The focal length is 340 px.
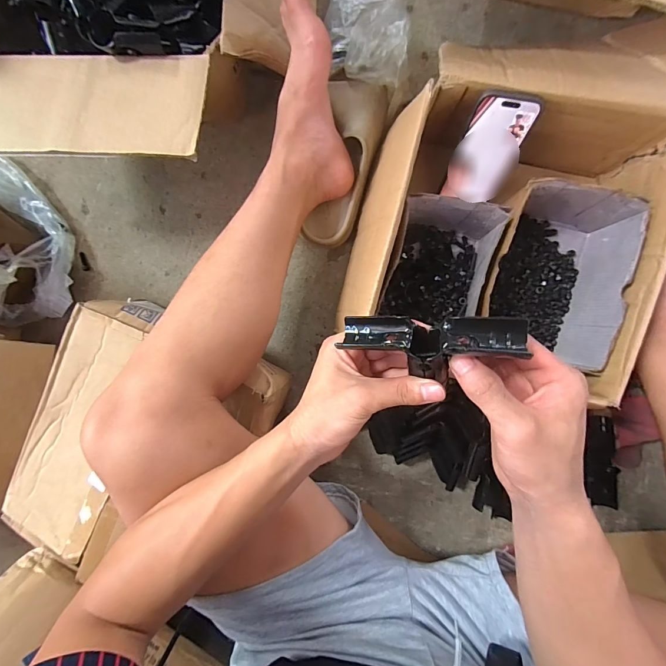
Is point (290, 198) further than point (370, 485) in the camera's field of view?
No

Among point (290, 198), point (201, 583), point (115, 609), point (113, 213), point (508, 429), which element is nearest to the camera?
point (508, 429)

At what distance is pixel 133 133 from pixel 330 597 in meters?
0.559

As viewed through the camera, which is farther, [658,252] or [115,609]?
[658,252]

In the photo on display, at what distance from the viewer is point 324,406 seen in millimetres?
266

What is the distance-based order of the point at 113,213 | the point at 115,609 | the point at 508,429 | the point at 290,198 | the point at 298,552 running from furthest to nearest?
the point at 113,213 → the point at 290,198 → the point at 298,552 → the point at 115,609 → the point at 508,429

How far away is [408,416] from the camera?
0.475 m

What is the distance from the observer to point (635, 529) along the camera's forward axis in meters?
0.538

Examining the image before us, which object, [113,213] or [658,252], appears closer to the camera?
[658,252]

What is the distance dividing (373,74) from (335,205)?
0.586ft

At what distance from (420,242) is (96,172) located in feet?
1.712

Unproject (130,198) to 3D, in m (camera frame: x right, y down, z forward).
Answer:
(-0.327, -0.216, 0.530)

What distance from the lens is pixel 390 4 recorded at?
1.430 feet

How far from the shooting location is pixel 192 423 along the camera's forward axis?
0.320m

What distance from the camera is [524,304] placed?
0.509m

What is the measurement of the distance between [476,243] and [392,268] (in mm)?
176

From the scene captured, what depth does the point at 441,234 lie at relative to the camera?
51.6 cm

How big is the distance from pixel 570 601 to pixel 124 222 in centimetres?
68.2

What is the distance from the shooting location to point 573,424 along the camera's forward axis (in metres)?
0.231

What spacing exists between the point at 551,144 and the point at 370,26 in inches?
11.11

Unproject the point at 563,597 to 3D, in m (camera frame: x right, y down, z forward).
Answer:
(0.163, 0.188, 0.253)

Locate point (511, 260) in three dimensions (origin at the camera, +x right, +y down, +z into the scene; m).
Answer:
(0.252, -0.103, 0.503)

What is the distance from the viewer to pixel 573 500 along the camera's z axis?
0.234 meters
